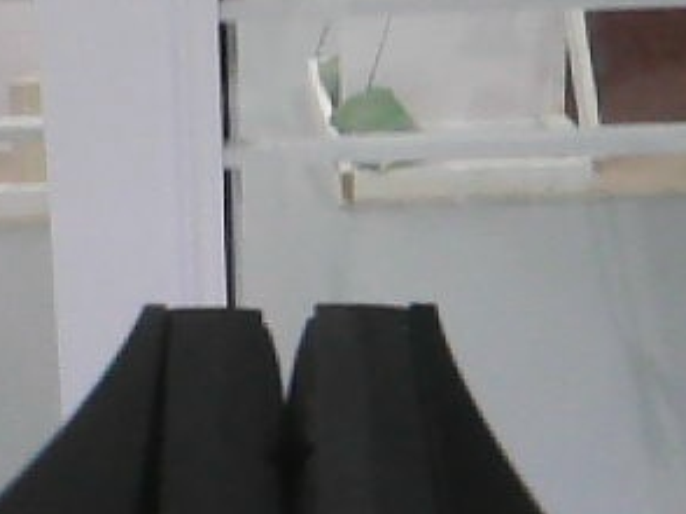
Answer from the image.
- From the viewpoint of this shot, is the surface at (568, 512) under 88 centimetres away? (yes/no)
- Yes
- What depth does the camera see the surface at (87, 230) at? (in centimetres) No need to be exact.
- Depth: 49 centimetres.
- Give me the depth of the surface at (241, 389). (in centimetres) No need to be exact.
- Maybe 10 centimetres.
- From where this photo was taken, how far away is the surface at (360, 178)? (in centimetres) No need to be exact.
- The depth is 51 centimetres.
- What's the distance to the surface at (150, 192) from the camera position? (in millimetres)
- Estimated at 487 millimetres.
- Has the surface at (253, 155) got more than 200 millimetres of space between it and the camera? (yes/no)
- Yes
